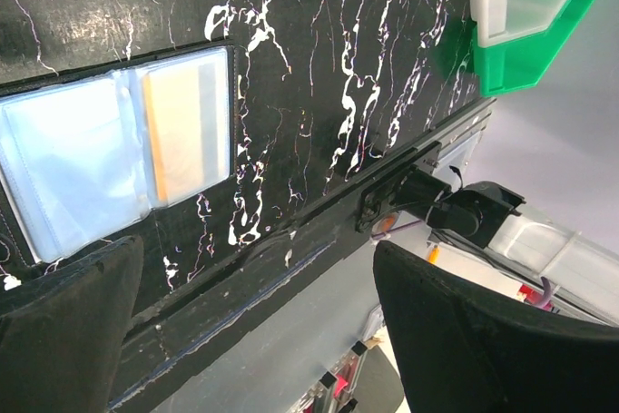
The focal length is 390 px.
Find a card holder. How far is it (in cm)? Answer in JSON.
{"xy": [102, 150], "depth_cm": 21.3}
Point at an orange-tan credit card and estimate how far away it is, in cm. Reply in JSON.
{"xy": [175, 122], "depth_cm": 23.7}
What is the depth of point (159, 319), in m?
0.343
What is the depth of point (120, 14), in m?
0.194
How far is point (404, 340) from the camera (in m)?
0.117
